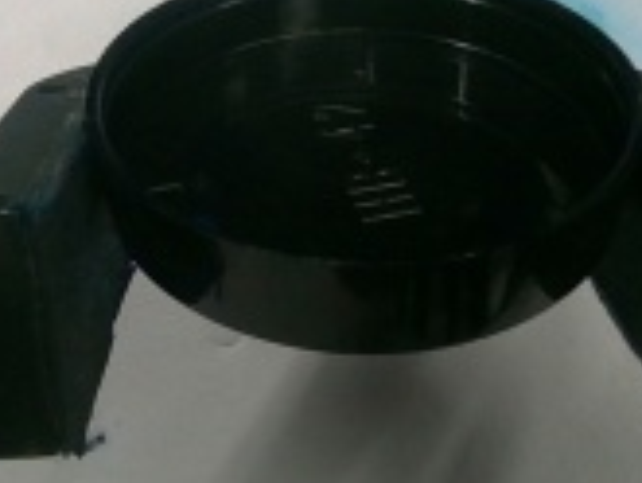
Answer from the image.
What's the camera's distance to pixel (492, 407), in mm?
about 125 mm
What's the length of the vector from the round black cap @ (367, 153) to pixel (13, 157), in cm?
about 4.0 cm
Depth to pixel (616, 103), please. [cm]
about 9.0 cm
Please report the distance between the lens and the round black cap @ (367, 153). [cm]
about 9.9 cm
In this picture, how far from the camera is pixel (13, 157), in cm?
about 7.8 cm
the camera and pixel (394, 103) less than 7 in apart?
yes
